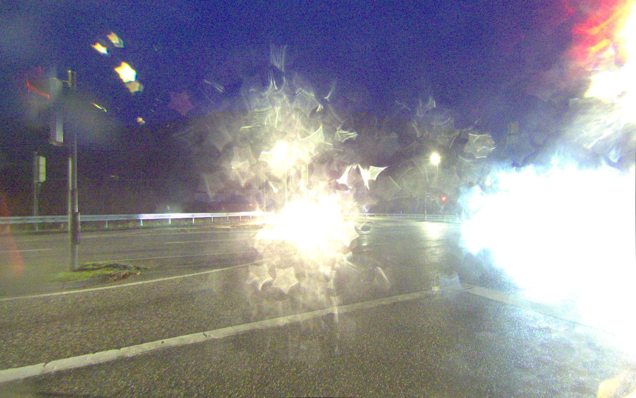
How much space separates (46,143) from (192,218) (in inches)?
714

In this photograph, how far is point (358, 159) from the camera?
25249 millimetres

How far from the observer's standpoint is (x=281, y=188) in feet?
64.8

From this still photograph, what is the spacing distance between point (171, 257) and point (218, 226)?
7791 millimetres

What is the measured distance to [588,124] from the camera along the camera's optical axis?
1646cm

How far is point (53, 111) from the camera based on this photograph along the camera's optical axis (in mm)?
5941

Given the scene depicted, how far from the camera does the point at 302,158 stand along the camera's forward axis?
18.9 meters

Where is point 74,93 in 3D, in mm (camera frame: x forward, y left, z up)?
(6209, 4687, 1966)

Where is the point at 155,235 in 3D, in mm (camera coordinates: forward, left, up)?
(12149, 6135, -1224)

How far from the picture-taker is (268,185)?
19.6 m

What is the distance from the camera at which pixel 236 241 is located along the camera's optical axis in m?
11.0

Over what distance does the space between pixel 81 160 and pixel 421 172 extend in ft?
106

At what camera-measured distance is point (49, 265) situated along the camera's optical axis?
6235 millimetres

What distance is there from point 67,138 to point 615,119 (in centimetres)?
2160

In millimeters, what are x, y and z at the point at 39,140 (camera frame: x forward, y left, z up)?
(5841, 5032, 1046)

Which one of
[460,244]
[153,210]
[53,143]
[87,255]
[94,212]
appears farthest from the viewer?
[153,210]

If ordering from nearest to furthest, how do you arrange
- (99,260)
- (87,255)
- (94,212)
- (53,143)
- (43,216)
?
(53,143) < (99,260) < (87,255) < (43,216) < (94,212)

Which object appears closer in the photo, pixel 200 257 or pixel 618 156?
pixel 200 257

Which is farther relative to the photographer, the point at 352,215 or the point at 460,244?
the point at 352,215

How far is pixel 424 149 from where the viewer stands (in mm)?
34419

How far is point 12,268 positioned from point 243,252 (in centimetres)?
456

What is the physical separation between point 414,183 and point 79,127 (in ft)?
106

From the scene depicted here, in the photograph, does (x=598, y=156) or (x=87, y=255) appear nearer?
(x=87, y=255)
